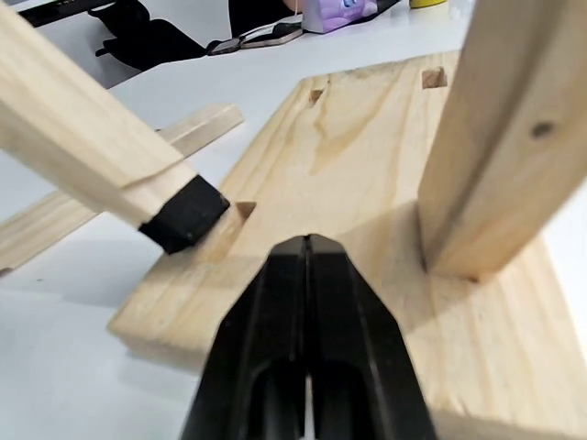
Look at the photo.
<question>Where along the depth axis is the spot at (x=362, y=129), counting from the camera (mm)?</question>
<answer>approx. 178 millimeters</answer>
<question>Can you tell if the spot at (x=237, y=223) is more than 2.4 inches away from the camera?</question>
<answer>yes</answer>
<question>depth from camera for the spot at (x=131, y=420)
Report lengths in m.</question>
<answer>approx. 0.095 meters</answer>
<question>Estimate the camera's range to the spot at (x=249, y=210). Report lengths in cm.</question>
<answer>approx. 15.0 centimeters</answer>
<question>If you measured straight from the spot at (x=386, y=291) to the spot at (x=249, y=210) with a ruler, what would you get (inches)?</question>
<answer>approx. 3.4 inches</answer>
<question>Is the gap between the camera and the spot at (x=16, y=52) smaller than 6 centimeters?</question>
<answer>no</answer>
